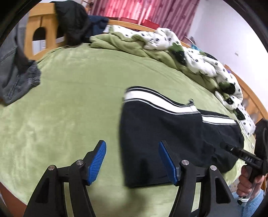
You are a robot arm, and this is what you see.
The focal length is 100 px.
> Can you tell how far the spot at [112, 154] is from the camera? Roughly is fine.
About 18 cm.
> Now determine: the green bedspread near [75, 103] or the spot at [122, 56], which is farther from the camera?
The spot at [122, 56].
> Which of the spot at [176, 143] and the spot at [125, 178] is at the front, depth-wise?
The spot at [125, 178].
> Determine the distance from the spot at [112, 154] to the green bedspread near [75, 103]. Roughly is fine.
About 16 cm.
> How far is the spot at [111, 109] from me, looking through this camera? Roughly is fine.
About 26 cm.
> Please tell me the depth of the spot at [106, 177] as seen from the camera. Roughly is fine.
About 15 cm.
